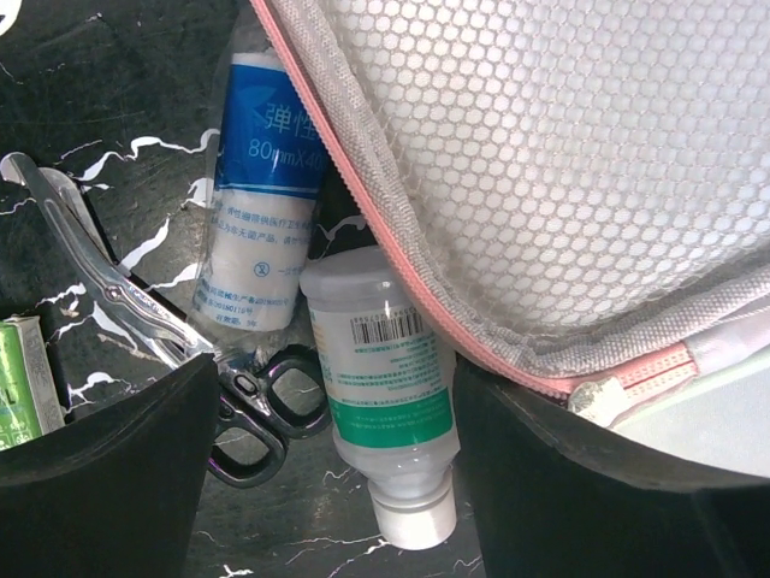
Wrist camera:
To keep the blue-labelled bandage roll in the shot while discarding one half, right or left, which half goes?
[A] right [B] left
[A]
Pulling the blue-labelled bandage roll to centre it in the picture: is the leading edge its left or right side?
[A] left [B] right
[B]
